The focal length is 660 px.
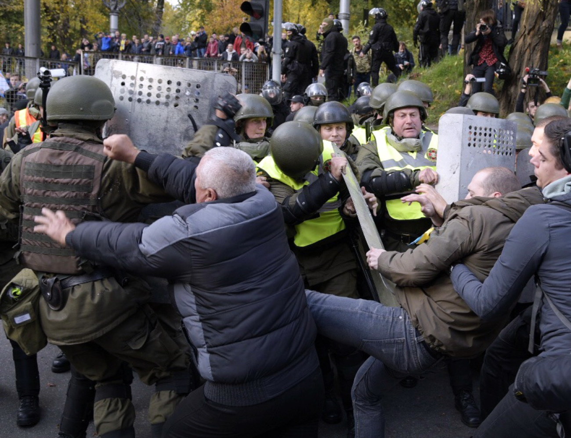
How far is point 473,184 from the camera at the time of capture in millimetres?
3350

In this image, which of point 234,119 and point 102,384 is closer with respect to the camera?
point 102,384

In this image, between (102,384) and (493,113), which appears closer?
(102,384)

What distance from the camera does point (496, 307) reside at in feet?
8.99

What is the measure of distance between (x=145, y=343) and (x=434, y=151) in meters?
2.37

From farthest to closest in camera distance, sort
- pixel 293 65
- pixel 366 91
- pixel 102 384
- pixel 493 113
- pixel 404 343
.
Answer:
pixel 293 65 → pixel 366 91 → pixel 493 113 → pixel 102 384 → pixel 404 343

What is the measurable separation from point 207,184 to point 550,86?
457 inches

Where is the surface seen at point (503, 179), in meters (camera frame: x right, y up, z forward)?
(1.08, 0.20, 3.29)

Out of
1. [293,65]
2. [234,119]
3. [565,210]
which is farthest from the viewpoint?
[293,65]

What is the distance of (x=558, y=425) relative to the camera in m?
2.58

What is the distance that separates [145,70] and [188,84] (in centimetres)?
28

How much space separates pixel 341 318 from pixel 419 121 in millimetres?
2026

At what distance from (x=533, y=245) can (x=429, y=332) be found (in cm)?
67

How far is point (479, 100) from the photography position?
6.50 metres

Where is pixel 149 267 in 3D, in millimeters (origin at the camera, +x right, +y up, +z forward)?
(-566, -202, 2758)

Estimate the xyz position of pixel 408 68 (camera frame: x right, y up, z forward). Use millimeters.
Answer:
(3187, 3906, 17188)

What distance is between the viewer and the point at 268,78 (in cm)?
1337

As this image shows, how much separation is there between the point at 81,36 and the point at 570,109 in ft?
117

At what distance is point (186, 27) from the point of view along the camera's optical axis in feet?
148

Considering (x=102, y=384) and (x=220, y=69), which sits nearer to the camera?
(x=102, y=384)

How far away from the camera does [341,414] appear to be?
4.50 metres

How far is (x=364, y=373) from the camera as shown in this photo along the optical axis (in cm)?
346

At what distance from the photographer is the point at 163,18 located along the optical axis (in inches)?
2016
